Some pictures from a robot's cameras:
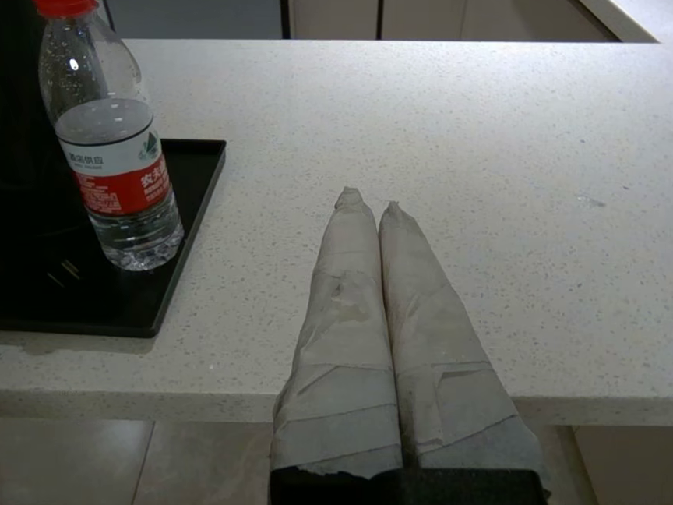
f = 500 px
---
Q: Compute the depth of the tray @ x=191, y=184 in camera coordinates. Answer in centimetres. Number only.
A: 49.2
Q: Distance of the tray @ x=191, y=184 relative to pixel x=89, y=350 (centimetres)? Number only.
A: 19.8
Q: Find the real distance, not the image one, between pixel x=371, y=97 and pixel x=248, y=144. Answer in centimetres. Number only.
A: 18.0
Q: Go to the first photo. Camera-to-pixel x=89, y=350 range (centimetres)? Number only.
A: 35.0
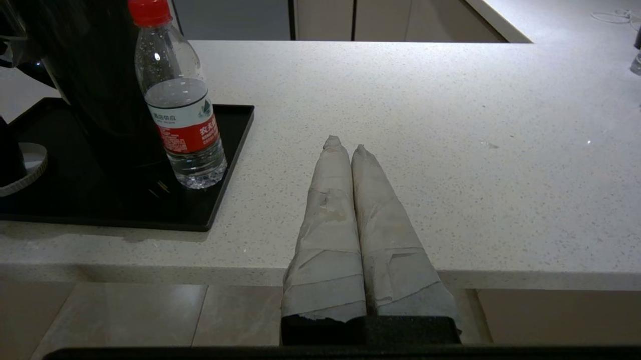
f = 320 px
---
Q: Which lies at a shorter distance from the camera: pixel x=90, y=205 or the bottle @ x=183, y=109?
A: bottle @ x=183, y=109
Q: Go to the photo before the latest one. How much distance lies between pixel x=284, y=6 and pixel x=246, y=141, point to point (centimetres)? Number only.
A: 148.2
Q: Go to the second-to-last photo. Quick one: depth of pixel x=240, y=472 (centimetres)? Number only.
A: 107.8
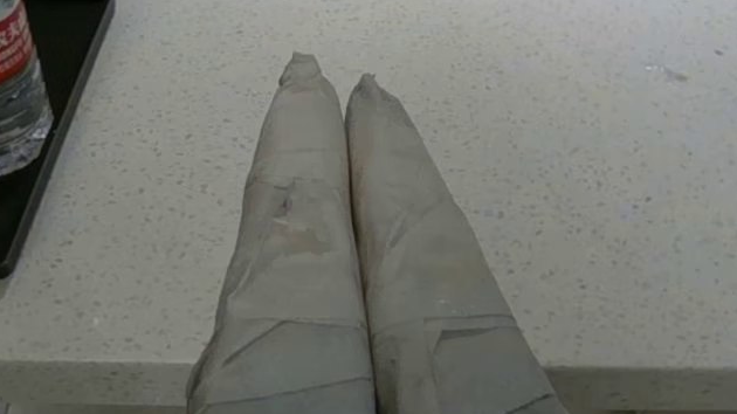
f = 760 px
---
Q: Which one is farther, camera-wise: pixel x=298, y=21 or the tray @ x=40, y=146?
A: pixel x=298, y=21
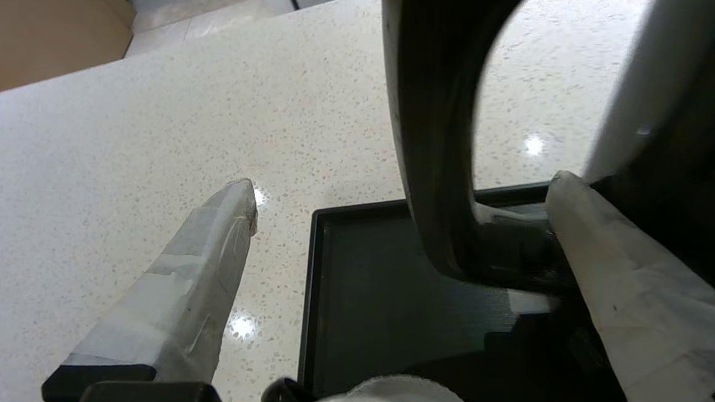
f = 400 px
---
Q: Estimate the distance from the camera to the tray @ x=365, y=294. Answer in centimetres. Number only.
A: 28.2
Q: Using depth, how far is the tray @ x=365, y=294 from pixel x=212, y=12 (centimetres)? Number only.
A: 276.7
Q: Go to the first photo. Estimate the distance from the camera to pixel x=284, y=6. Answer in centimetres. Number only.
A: 181.8
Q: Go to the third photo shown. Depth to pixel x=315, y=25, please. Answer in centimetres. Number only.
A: 50.4
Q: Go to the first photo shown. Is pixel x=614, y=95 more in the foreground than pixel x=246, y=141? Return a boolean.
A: false
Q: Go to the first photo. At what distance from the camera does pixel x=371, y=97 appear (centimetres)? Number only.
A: 63.0
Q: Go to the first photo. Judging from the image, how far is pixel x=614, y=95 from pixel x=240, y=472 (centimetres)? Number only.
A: 98.1
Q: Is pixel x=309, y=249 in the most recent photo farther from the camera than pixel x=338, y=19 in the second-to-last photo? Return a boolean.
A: false
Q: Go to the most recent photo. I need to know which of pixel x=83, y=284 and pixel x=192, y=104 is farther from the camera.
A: pixel x=192, y=104
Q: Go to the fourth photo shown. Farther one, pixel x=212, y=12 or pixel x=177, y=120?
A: pixel x=212, y=12
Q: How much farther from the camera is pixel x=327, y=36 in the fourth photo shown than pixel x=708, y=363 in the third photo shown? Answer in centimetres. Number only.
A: 12.1
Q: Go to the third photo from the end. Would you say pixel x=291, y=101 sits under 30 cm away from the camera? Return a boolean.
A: false
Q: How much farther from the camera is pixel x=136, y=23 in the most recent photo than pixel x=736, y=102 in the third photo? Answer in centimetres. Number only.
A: 232.7
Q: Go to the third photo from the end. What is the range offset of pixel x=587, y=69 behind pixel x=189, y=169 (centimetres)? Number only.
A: 28.5
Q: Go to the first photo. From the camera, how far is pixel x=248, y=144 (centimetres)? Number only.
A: 54.7
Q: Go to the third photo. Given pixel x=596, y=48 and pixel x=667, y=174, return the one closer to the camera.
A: pixel x=667, y=174
